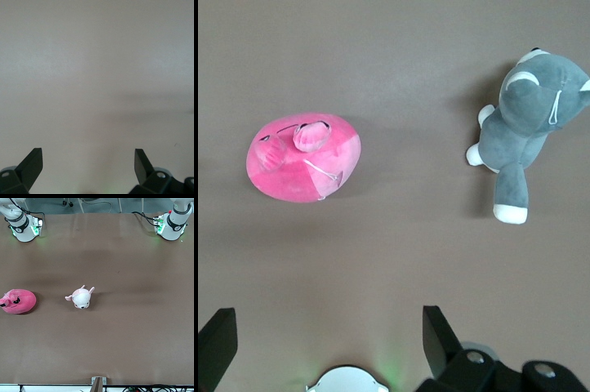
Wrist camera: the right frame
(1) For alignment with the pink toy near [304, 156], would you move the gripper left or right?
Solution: For the pink toy near [304, 156], it's left.
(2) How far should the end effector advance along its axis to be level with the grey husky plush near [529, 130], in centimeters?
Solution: About 32.5 cm along the axis.
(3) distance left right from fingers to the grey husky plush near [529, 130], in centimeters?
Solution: About 28.4 cm to the right.
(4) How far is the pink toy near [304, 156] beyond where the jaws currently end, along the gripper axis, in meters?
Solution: Roughly 0.299 m.
